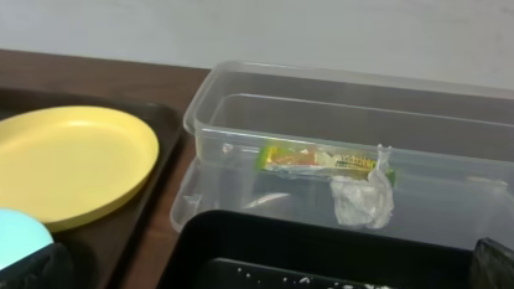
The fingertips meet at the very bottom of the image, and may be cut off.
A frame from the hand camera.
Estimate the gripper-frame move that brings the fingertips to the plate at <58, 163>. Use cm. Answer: 19.6 cm to the left, 11.5 cm down and 26.2 cm forward.
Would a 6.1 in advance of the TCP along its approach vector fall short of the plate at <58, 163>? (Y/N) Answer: Y.
